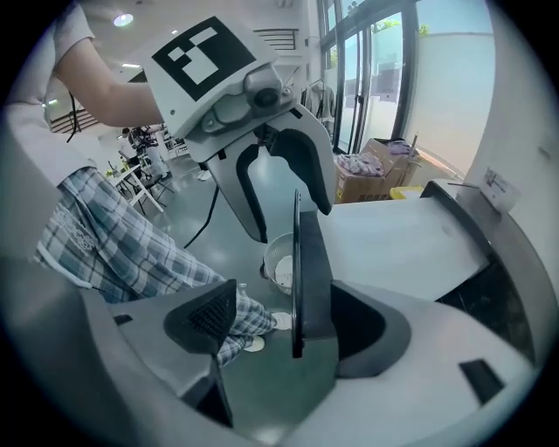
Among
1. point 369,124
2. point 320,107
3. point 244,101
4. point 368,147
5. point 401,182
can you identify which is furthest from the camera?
point 320,107

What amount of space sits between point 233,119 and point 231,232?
1.276m

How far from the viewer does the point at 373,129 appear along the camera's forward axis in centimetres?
156.6

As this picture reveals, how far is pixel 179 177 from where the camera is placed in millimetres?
2443

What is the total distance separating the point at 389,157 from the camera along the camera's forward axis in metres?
0.914

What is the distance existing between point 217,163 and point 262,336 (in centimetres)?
97.9

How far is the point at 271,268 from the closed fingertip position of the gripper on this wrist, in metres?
0.785

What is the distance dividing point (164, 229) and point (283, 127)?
6.865 ft

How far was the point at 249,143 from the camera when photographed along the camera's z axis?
0.119 m

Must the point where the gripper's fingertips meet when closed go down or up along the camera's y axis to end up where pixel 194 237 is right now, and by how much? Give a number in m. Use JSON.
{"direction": "down", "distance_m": 0.147}

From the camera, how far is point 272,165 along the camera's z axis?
2.062 metres

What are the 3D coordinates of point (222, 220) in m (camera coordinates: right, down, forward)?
(-0.665, 0.013, 1.397)

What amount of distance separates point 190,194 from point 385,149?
8.675 ft

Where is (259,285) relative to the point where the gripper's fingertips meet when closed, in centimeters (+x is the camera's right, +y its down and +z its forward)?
(-15.6, 43.4, 80.2)

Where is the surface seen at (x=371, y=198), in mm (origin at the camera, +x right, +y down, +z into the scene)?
(842, -194, 1093)

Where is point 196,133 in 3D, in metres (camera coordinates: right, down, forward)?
(-0.086, -0.086, 0.105)

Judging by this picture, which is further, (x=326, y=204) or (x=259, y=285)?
(x=259, y=285)

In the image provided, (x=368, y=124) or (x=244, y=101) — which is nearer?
(x=244, y=101)

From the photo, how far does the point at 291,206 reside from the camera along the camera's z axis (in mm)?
1433

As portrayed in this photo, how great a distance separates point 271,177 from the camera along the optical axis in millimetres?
1834

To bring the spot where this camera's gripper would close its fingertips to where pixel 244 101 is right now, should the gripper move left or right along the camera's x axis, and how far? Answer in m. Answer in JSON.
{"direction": "left", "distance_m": 0.028}

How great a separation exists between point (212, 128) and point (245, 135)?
0.033 metres

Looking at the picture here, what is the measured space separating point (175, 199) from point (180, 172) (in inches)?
51.11

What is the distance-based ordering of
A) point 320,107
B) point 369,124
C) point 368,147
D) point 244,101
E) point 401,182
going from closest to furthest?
point 244,101, point 401,182, point 368,147, point 369,124, point 320,107

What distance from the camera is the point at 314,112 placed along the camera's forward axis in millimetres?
2296

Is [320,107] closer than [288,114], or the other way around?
[288,114]

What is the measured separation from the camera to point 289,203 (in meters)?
1.458
